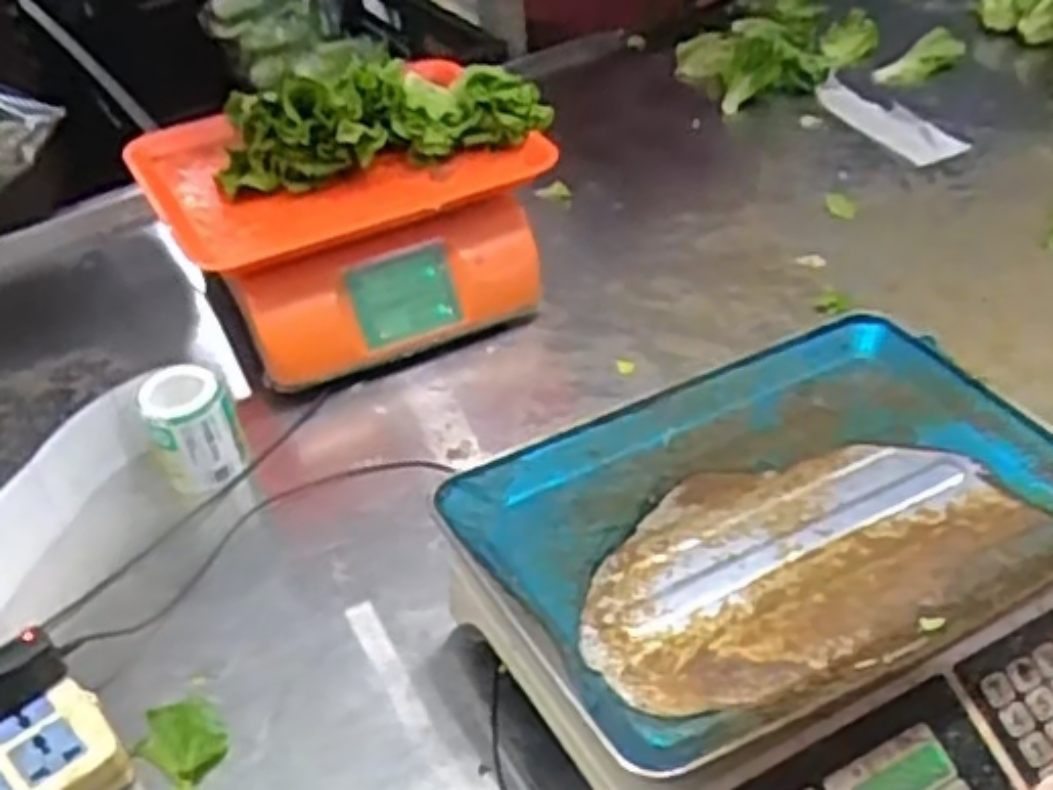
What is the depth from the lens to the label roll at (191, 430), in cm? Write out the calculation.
Opposite edges: (167, 366), (218, 491)
Actual size parallel to the image plane ≈ 9.7 cm
Size in pixels = √((218 - 167)² + (491 - 366)²) = 135 px
Focal length ≈ 1150 px
Distance = focal length · actual size / size in pixels = 1150 · 9.7 / 135 = 82.6 cm
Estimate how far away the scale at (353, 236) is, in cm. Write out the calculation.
Opposite edges: (185, 258), (557, 146)
Actual size parallel to the image plane ≈ 32.2 cm
Size in pixels = √((557 - 185)² + (258 - 146)²) = 388 px
Distance = focal length · actual size / size in pixels = 1150 · 32.2 / 388 = 95.4 cm
